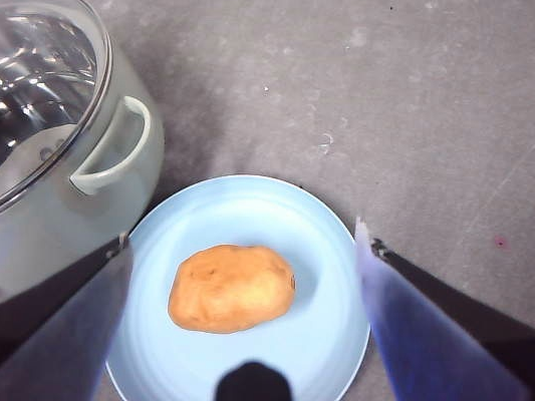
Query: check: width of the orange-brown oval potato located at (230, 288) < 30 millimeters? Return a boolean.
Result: False
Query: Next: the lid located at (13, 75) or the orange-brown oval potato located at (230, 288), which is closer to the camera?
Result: orange-brown oval potato
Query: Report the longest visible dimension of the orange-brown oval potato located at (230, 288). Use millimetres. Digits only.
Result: 84
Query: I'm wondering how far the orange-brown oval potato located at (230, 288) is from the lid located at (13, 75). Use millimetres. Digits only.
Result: 297
